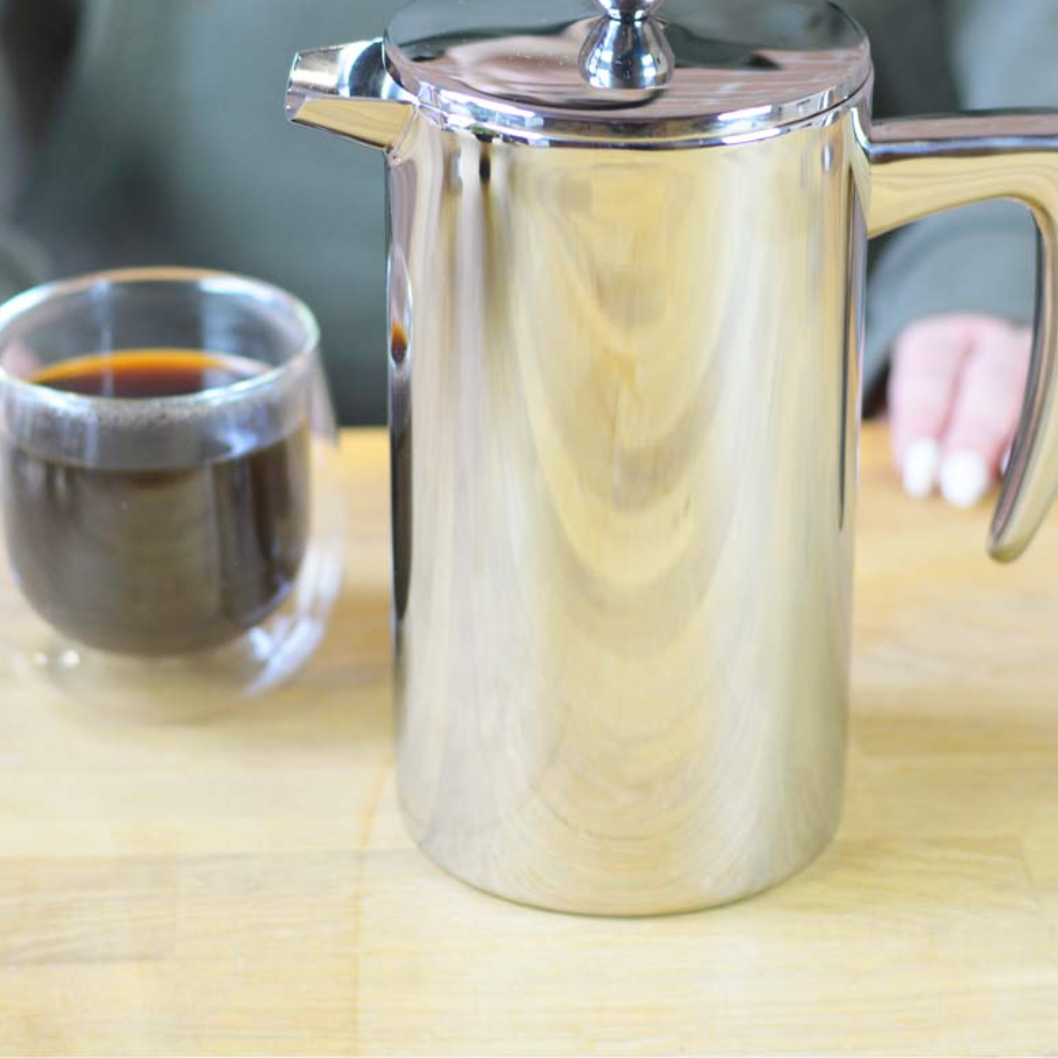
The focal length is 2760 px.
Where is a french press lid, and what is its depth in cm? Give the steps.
Location: (625, 51)
Endpoints: (384, 46), (866, 55)
Span in pixels = √((866 − 384)² + (55 − 46)²) = 482 px
True span ≈ 10.0 cm
Distance from the camera = focal length × true span ÷ span in pixels = 2760 × 10.0 ÷ 482 = 57.3 cm
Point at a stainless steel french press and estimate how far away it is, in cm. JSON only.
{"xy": [654, 403], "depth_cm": 57.9}
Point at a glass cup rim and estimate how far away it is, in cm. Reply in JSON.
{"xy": [147, 277], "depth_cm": 71.7}
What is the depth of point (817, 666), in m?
0.631
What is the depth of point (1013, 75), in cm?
107.3
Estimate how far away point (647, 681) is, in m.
0.607
